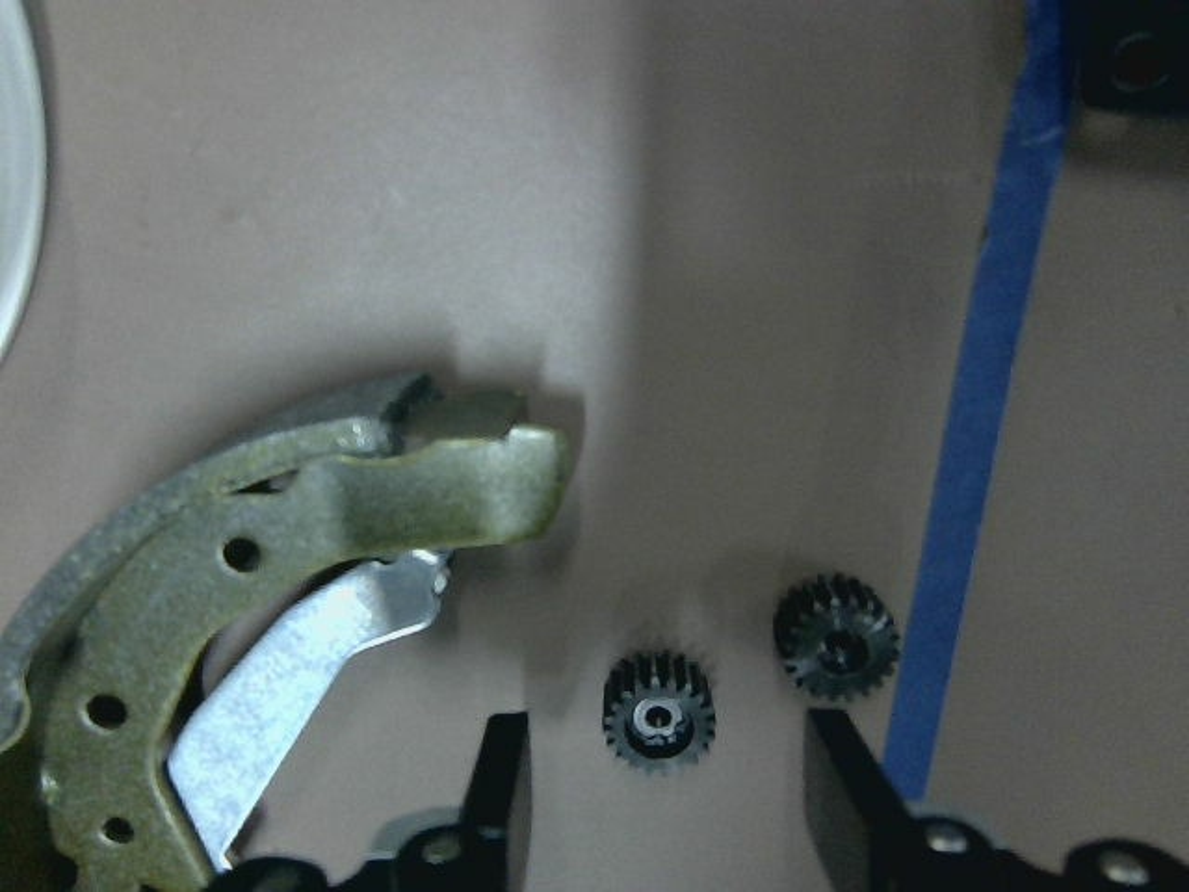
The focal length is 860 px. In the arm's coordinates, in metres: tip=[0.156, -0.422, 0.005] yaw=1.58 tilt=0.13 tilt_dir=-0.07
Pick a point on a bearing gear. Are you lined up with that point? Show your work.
Bearing gear: at (836, 630)
Going straight down, the gripper lands at: (664, 736)
Error right in the image ≈ 0.032 m
Error up in the image ≈ 0.023 m
Image right, in the arm's axes = (cos(yaw), sin(yaw)) = (cos(1.58), sin(1.58)) = (-0.009, 1.000)
Image up, in the arm's axes = (-sin(yaw), cos(yaw)) = (-1.000, -0.009)
Move = error right · image right + error up · image up = 0.032 · (-0.009, 1.000) + 0.023 · (-1.000, -0.009) = (-0.023, 0.032) m
Goal = tip + move = (0.156, -0.422) + (-0.023, 0.032) = (0.133, -0.390) m
Distance to move = √((-0.023)² + 0.032²) = 0.039 m
Lined up (within 0.02 m)? 0.039 ≥ 0.02, so no
